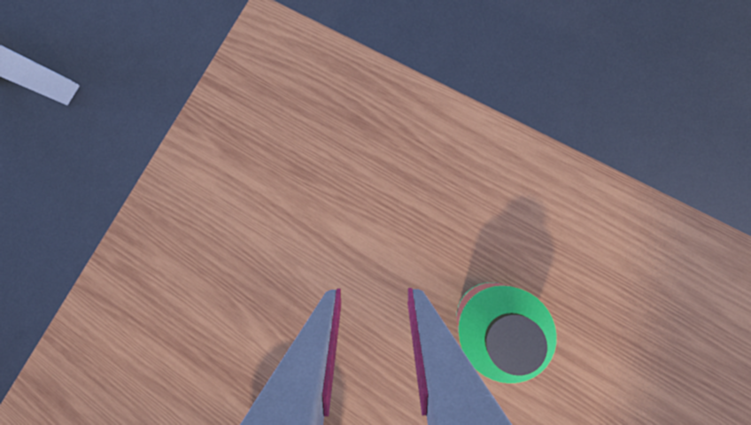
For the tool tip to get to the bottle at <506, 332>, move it 6.8 cm to the right, 7.4 cm down and 7.8 cm forward.
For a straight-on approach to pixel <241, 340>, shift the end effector 11.5 cm to the left and 18.1 cm down.
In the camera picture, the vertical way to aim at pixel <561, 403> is down.
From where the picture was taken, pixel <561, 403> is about 33.0 cm away.
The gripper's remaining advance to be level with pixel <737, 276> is 17.3 cm.
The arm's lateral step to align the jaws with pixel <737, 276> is 26.9 cm to the right.
